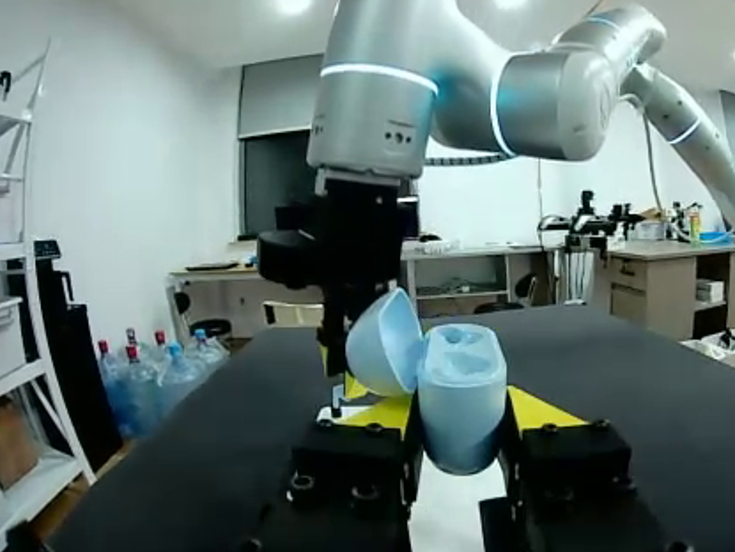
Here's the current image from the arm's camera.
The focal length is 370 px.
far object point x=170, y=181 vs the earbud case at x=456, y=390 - point x=170, y=181
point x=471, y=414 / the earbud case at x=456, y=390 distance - 1.0 cm
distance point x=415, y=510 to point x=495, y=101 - 31.2 cm
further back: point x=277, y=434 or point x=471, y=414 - point x=277, y=434
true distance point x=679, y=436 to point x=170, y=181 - 303.1 cm
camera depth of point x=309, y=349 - 61.7 cm
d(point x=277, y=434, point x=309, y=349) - 27.5 cm
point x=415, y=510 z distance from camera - 21.2 cm
